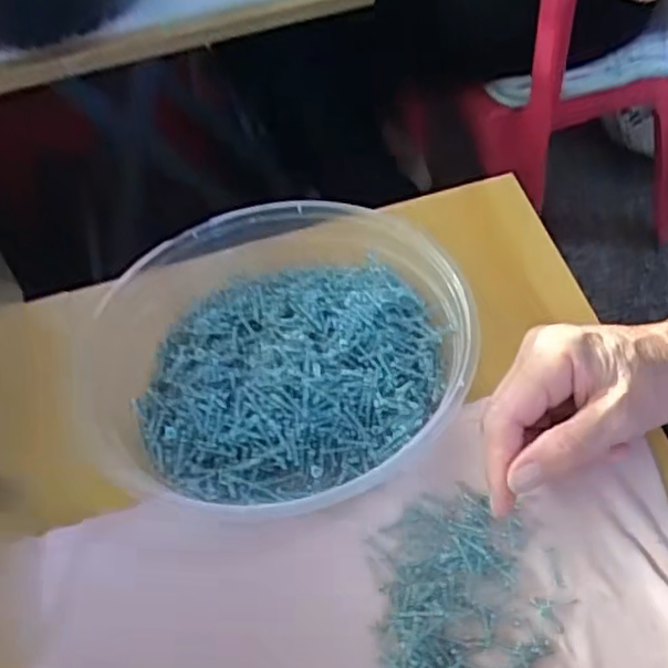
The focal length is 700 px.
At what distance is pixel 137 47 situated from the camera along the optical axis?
0.75 metres

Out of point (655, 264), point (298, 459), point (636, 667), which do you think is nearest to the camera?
point (636, 667)

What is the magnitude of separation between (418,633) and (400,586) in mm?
27

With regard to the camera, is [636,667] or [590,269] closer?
[636,667]

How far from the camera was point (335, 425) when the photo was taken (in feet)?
1.16

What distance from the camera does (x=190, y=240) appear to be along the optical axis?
17.62 inches

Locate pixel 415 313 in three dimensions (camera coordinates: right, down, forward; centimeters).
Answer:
(4.8, -0.8, 40.2)

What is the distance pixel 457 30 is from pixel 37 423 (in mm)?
754

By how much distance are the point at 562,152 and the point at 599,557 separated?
1.04 metres

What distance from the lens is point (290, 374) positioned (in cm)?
35.5

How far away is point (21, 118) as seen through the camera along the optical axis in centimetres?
98.8

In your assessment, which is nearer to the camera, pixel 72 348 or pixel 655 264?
pixel 72 348

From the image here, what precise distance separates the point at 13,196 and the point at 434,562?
913 millimetres

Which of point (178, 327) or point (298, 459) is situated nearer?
point (298, 459)

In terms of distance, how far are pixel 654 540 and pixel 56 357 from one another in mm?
350

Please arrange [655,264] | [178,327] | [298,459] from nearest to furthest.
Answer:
[298,459] → [178,327] → [655,264]

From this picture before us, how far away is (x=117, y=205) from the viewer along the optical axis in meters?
1.11

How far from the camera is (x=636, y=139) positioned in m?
1.26

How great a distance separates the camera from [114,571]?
0.34 m

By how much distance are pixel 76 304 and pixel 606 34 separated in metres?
0.67

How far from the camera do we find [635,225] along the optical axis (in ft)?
3.85

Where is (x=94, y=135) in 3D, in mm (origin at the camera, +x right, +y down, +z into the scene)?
(-285, -229, 1020)

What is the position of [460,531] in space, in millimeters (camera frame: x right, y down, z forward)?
(61, 95, 321)
